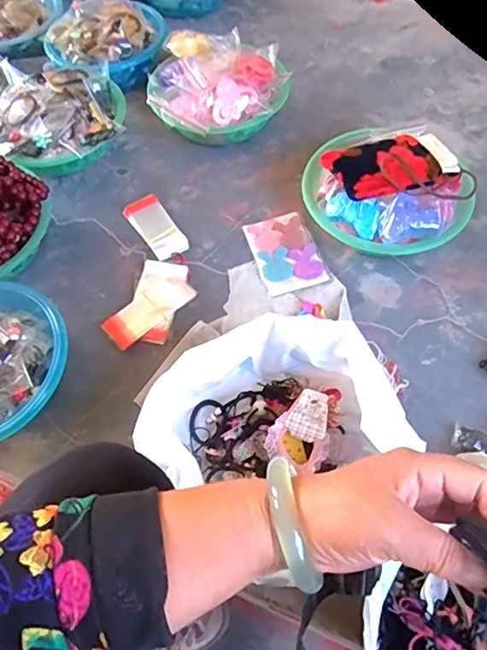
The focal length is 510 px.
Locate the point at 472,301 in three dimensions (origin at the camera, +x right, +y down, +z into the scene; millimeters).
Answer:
(324, -33, 715)

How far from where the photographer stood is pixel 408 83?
3.161ft

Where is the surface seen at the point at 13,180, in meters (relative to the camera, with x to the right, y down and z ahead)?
(-0.331, -0.208, 0.728)

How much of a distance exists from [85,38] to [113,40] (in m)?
0.057

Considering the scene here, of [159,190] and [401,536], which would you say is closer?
[401,536]

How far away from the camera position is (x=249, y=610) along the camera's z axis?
0.693 m

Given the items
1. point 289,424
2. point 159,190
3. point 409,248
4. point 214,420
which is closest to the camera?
point 289,424

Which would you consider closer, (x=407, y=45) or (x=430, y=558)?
(x=430, y=558)

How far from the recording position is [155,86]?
862 mm

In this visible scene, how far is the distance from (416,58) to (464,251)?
47.5 cm

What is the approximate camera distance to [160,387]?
0.496m

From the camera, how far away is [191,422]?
24.82 inches

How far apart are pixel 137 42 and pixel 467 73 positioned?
2.063 ft

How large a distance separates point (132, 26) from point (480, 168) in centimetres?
66.4

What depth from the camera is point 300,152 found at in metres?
0.864

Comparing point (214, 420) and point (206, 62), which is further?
point (206, 62)

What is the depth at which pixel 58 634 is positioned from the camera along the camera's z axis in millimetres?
256

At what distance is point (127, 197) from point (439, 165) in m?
0.476

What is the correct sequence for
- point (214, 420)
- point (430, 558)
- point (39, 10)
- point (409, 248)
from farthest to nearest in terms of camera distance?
1. point (39, 10)
2. point (409, 248)
3. point (214, 420)
4. point (430, 558)

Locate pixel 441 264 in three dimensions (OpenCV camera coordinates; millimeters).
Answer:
(294, -90, 753)

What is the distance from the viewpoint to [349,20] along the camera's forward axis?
1.068 meters

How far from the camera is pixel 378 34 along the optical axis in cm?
104.1

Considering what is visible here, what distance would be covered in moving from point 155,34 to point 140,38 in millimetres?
29
